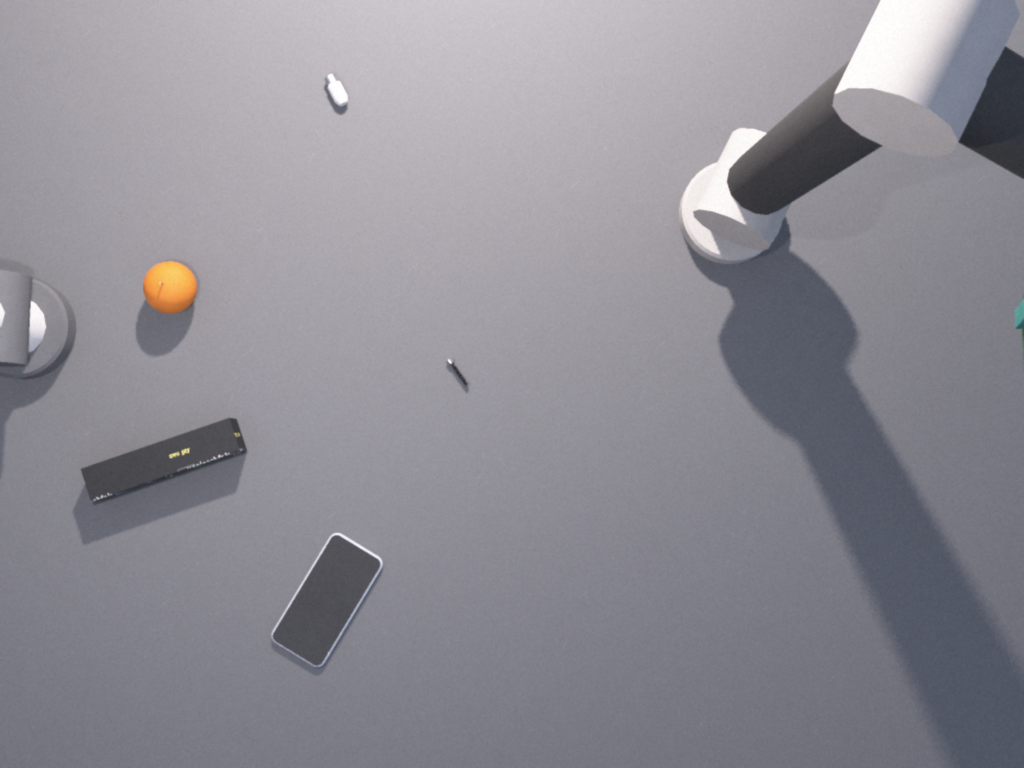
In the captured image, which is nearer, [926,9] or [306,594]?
[926,9]

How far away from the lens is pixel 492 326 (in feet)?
4.84

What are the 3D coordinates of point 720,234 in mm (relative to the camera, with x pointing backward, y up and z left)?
(-1379, 183, -255)

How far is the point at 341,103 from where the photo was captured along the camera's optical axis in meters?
1.48

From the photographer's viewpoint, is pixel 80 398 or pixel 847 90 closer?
pixel 847 90

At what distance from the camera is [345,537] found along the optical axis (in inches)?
57.04

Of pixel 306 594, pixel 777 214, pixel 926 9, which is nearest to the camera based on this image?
pixel 926 9

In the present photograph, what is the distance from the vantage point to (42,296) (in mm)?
1441

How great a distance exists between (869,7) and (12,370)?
121.4cm

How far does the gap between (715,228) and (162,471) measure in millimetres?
751

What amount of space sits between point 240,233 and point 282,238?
56 mm

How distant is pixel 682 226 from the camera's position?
57.71 inches

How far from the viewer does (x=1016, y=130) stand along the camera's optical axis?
0.86 metres

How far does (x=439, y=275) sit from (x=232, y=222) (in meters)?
0.28

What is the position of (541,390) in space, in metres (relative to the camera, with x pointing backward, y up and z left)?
(-1.468, -0.008, -0.038)

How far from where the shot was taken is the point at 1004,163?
89.7cm

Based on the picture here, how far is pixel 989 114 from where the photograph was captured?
85.1 centimetres
